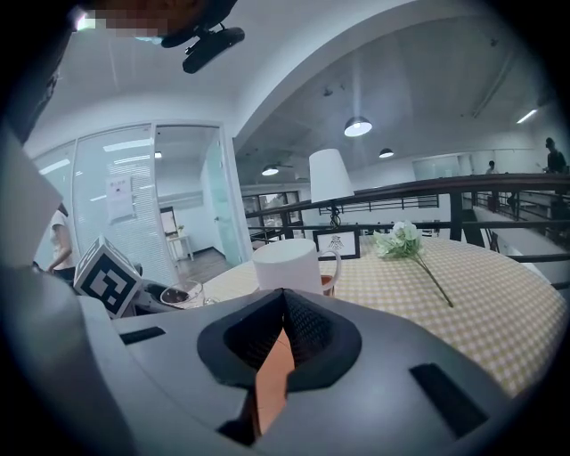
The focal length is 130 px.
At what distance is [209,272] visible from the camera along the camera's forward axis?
2351mm

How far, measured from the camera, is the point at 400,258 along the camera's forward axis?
334mm

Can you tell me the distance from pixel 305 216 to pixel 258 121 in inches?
213.97

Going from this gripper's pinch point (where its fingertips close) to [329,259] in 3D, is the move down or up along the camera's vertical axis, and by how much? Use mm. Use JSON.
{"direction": "down", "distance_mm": 68}

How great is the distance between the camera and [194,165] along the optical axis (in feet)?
11.580

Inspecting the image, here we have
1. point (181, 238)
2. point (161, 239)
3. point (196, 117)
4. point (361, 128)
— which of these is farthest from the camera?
point (181, 238)

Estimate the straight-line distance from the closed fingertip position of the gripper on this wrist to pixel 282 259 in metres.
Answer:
0.038

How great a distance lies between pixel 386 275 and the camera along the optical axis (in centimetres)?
28.4

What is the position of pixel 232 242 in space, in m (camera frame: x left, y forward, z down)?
(0.783, 1.922, 0.264)

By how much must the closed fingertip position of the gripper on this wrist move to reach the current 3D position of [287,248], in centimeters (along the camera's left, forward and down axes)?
(-0.9, 6.2, -2.3)

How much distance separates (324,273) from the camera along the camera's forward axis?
37.5 centimetres

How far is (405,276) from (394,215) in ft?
18.735

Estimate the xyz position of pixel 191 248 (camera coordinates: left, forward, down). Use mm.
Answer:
(2948, 3714, 755)

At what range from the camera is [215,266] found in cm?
262.9

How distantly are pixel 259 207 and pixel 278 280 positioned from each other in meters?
5.528

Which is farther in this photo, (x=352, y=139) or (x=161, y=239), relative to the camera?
(x=352, y=139)

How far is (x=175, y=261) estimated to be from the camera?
3367mm

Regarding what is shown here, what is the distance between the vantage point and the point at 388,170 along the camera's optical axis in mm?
4153

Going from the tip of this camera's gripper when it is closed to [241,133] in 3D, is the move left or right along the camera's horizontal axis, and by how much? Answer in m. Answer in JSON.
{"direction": "left", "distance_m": 0.596}

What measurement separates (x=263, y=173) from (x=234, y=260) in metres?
2.865

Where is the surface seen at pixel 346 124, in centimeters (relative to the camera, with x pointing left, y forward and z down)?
(-105.4, 186.5, -172.9)

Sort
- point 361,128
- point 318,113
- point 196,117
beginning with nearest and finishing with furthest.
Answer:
point 196,117
point 361,128
point 318,113

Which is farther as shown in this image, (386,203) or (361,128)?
(386,203)

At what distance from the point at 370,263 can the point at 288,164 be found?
482.2 centimetres

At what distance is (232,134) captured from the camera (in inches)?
64.91

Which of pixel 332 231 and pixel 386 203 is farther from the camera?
pixel 386 203

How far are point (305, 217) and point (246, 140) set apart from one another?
16.948ft
